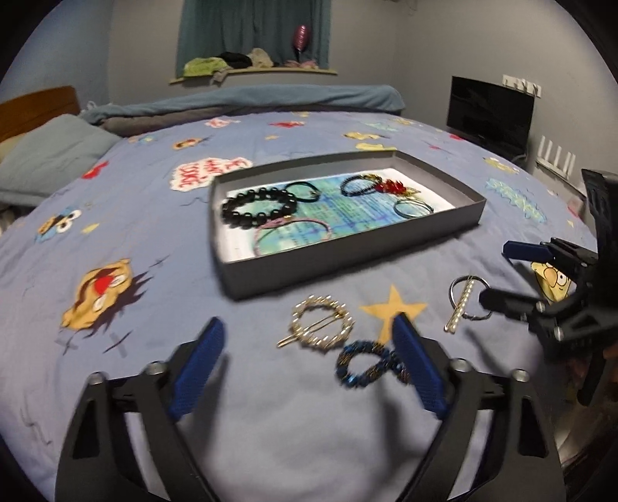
the surface at x=220, y=347 depth value = 10.4 centimetres
closer to camera (the grey tray at pixel x=347, y=262 vs the surface at x=235, y=76) = The grey tray at pixel x=347, y=262
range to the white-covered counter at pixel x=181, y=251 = Not in this picture
more distant: the surface at x=411, y=116 or the surface at x=118, y=182 = The surface at x=411, y=116
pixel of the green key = No green key in view
